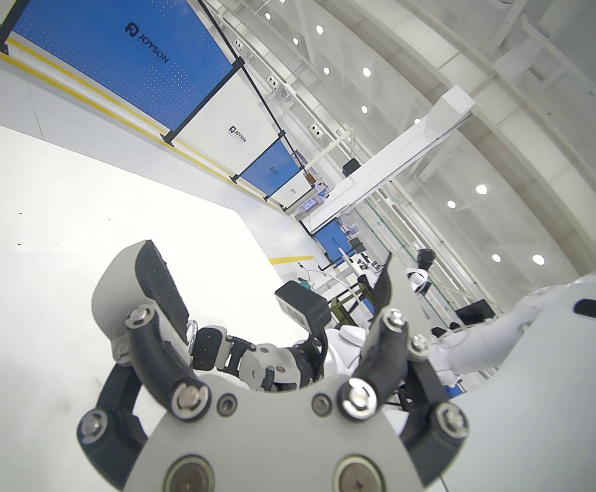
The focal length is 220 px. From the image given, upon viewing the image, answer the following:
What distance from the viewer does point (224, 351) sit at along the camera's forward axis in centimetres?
28.7

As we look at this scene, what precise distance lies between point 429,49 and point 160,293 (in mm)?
8458

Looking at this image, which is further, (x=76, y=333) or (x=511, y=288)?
(x=511, y=288)

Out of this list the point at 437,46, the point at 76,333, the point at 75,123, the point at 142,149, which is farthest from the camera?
the point at 437,46

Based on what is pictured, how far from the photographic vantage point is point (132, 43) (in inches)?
60.65

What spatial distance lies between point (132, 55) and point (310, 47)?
7353 millimetres

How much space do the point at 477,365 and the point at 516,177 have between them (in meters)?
7.822

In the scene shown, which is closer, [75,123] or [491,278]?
[75,123]

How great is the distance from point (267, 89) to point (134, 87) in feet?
19.630

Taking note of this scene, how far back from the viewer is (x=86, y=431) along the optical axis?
0.220ft

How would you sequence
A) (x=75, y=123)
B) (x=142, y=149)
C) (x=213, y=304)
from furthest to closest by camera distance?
(x=142, y=149) > (x=75, y=123) > (x=213, y=304)

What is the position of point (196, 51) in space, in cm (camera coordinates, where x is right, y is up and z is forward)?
(-75.5, 173.7, 186.5)

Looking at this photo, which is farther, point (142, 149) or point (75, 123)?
point (142, 149)

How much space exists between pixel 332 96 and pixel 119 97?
699.2 cm

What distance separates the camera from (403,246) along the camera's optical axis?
694.5 centimetres

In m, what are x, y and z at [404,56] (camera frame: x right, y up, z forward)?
(3.358, 5.237, 5.705)

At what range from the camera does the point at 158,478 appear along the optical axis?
5.3cm

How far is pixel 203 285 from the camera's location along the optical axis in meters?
0.457

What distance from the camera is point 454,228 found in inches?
260.99

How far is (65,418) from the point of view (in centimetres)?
17.5

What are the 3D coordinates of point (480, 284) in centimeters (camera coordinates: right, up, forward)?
(577.8, -103.5, 619.0)

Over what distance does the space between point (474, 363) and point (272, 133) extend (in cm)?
374.9

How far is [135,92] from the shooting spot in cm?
188.1
